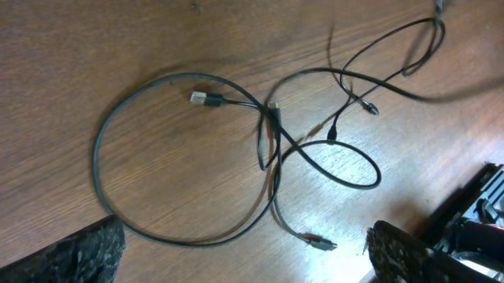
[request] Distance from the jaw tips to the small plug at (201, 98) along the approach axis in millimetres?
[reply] 173
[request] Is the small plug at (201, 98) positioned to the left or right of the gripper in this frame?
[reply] left
